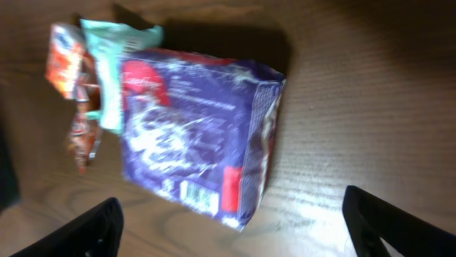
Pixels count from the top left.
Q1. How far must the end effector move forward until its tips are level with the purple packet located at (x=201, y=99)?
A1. 2.8 inches

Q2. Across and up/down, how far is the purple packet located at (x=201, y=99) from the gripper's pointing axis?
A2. Left by 0.6 inches, then up by 1.0 inches

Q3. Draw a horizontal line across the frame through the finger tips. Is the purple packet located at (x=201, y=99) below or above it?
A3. Above

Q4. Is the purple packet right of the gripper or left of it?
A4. Left

